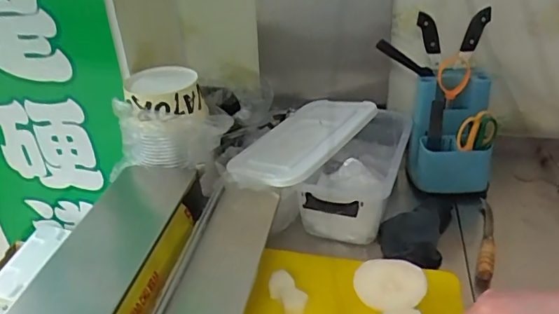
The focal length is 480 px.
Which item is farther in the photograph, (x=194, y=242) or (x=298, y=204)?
(x=298, y=204)

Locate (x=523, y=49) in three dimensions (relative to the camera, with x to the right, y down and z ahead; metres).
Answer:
(0.420, -0.185, 0.821)

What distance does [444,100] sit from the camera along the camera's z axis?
0.815m

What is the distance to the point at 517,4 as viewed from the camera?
2.511 feet

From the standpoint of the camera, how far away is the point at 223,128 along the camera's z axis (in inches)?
29.94

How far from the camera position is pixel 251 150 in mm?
833

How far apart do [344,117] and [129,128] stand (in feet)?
1.197

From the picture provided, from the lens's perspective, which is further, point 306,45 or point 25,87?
point 306,45

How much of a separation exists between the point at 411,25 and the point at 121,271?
635mm

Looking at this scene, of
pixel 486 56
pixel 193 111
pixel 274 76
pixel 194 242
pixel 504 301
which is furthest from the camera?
pixel 274 76

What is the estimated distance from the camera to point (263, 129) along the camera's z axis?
88.7 centimetres

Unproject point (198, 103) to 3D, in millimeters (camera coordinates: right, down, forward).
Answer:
(-124, -82, 729)

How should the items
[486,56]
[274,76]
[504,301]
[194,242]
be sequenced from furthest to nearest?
[274,76]
[486,56]
[194,242]
[504,301]

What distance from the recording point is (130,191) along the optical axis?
766 millimetres

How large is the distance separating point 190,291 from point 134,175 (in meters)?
0.242

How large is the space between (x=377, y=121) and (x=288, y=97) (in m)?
0.185

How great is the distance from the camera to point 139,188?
0.776 m

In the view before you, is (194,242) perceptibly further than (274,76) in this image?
No

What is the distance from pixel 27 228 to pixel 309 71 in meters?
0.670

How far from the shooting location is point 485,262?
0.698 meters

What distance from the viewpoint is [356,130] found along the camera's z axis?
81.4 cm

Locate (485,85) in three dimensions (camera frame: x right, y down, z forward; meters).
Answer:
(0.340, -0.119, 0.788)

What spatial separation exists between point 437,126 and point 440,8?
19.7 centimetres
